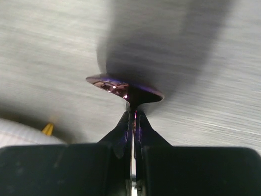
Q1. Say which is nearer to the lens: the spot at pixel (x=78, y=0) or the spot at pixel (x=170, y=83).
A1. spot at pixel (x=78, y=0)

Q2. In this picture, how far from the camera is the thin purple spoon at (x=124, y=87) in cm? Just the number.
A2. 11.7

Q3. How far back from the lens is the spot at pixel (x=22, y=116) in cm? Just the number.
A3. 21.8

Q4. How much distance separates the camera from the spot at pixel (x=46, y=68) in cm? Just the number.
A4. 12.3

Q5. Could you tell me how far apart the thin purple spoon at (x=124, y=87) and the spot at pixel (x=170, y=83) really are in cm? Just the number.
A5. 2.7

Q6. Estimate the distance from the camera to the spot at pixel (x=214, y=55). Use cm. Just the number.
A6. 8.5

Q7. Work out how far the spot at pixel (x=144, y=26) is from the camera's viewpoint. Use cm. Just the number.
A7. 7.9

Q8. How far is the spot at pixel (x=93, y=47) from me, looking through this camera in cm? Just the number.
A8. 9.7

